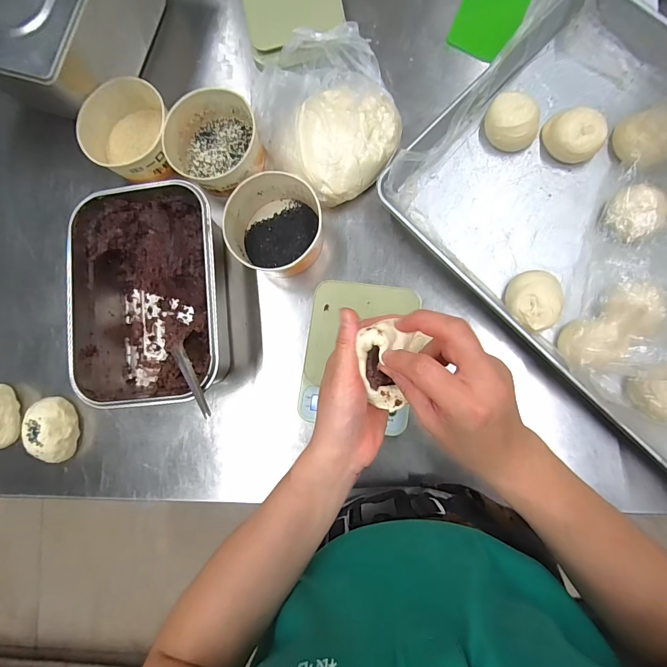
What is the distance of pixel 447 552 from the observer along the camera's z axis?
26.3cm

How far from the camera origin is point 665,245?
427 mm

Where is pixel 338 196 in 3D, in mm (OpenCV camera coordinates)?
(6, -187, 493)

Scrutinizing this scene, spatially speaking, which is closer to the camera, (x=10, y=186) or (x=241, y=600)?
(x=241, y=600)

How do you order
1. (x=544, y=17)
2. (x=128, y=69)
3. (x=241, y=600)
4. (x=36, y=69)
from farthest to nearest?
(x=128, y=69), (x=544, y=17), (x=36, y=69), (x=241, y=600)

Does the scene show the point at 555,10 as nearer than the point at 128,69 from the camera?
Yes

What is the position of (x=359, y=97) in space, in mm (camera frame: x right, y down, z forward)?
(35, -313, 477)

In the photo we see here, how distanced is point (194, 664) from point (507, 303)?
479 mm

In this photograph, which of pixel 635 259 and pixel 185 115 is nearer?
pixel 635 259

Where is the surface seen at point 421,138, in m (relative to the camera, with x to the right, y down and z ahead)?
(0.119, -0.263, 0.485)

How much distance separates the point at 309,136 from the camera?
18.78 inches

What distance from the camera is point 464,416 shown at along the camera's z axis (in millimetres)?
226

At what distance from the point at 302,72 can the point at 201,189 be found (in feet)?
0.744

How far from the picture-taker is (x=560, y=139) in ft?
1.571

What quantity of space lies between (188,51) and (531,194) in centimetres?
64.0

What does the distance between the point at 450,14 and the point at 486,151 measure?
22.7 cm

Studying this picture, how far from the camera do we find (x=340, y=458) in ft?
0.929

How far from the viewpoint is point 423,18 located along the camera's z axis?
0.546 metres

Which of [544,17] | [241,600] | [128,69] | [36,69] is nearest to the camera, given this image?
[241,600]

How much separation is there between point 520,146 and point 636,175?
14.2 centimetres

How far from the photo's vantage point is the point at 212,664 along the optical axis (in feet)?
0.893

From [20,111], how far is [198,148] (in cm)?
29.3

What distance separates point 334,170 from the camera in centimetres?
48.1
